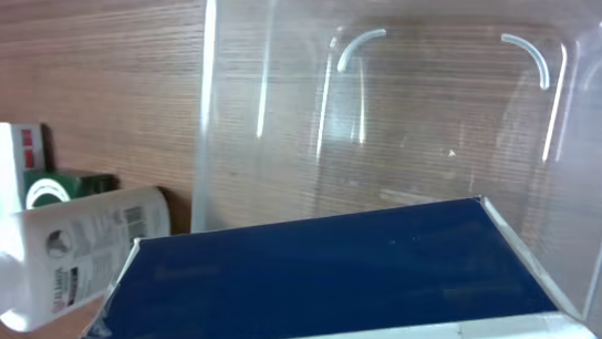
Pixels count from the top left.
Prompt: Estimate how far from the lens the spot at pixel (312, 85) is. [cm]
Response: Roughly 20.4 centimeters.

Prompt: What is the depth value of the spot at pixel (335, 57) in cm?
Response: Roughly 19.7 centimeters.

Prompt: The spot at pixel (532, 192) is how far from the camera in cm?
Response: Roughly 16.9 centimeters.

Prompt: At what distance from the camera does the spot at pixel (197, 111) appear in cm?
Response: Roughly 23.5 centimeters.

